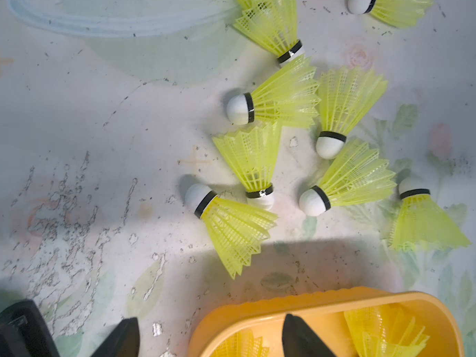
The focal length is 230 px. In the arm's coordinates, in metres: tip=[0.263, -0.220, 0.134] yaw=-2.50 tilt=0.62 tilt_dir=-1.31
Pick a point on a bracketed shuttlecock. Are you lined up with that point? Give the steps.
Bracketed shuttlecock: pixel (283, 100)
Spot straight below the gripper: (176, 260)
Offset right in the image ≈ 0.092 m
Offset up in the image ≈ 0.136 m
Image right, in the arm's axes = (cos(yaw), sin(yaw)) = (cos(-2.50), sin(-2.50)) = (-0.801, -0.598)
Image up, in the arm's axes = (-sin(yaw), cos(yaw)) = (0.598, -0.801)
Move = offset right × image right + offset up × image up = 0.092 × (-0.801, -0.598) + 0.136 × (0.598, -0.801) = (0.008, -0.164) m
Target = tip + move = (0.263, -0.220) + (0.008, -0.164) = (0.271, -0.384) m
Length of the move = √(0.008² + (-0.164)²) = 0.164 m
Lined up (within 0.02 m)? 0.164 ≥ 0.02, so no
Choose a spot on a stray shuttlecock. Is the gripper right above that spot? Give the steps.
Stray shuttlecock: pixel (356, 181)
Spot straight below the gripper: (176, 260)
Offset right in the image ≈ 0.169 m
Offset up in the image ≈ 0.069 m
Image right, in the arm's axes = (cos(yaw), sin(yaw)) = (cos(-2.50), sin(-2.50)) = (-0.801, -0.598)
Image up, in the arm's axes = (-sin(yaw), cos(yaw)) = (0.598, -0.801)
Move = offset right × image right + offset up × image up = 0.169 × (-0.801, -0.598) + 0.069 × (0.598, -0.801) = (-0.094, -0.156) m
Target = tip + move = (0.263, -0.220) + (-0.094, -0.156) = (0.169, -0.376) m
Length of the move = √((-0.094)² + (-0.156)²) = 0.182 m
Lined up (within 0.02 m)? 0.182 ≥ 0.02, so no
